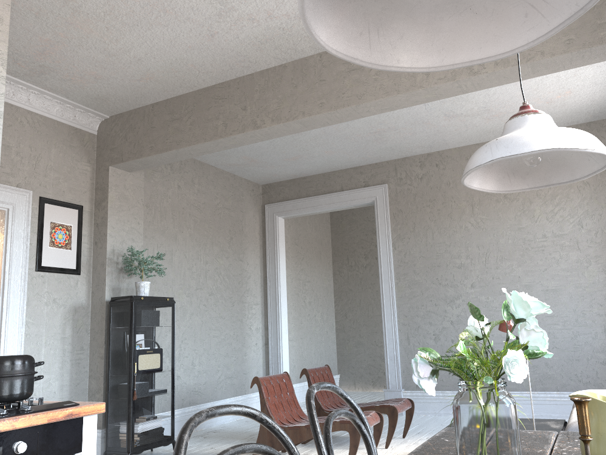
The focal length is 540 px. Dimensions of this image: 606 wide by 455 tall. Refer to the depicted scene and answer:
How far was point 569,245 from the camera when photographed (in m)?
6.01

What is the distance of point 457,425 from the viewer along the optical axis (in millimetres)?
1121

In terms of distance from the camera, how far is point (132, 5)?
12.2 ft

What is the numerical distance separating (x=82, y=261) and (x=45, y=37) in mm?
2095

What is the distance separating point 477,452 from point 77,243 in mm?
4839

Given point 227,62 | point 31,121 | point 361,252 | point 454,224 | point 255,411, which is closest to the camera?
point 255,411

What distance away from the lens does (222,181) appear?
7.37m

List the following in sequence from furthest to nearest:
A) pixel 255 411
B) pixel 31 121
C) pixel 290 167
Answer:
pixel 290 167, pixel 31 121, pixel 255 411

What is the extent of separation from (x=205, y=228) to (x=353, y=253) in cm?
369

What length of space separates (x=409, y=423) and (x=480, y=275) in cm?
212

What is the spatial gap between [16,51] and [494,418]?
14.7ft

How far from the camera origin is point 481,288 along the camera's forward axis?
6.42 metres

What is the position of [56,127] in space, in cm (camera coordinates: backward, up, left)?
(-518, 95, 233)

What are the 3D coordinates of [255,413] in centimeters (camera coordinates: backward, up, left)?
(-125, -43, 11)

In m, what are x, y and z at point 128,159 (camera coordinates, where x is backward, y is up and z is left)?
(-5.30, 0.66, 1.69)

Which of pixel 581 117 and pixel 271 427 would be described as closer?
pixel 271 427

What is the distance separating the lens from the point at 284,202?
26.1ft

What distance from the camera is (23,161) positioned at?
190 inches

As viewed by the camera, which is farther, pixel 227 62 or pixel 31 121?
pixel 31 121

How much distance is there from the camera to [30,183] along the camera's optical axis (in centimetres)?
486

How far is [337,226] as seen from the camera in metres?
10.1

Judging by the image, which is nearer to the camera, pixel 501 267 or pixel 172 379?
pixel 172 379

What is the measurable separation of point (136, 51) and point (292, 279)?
506 centimetres
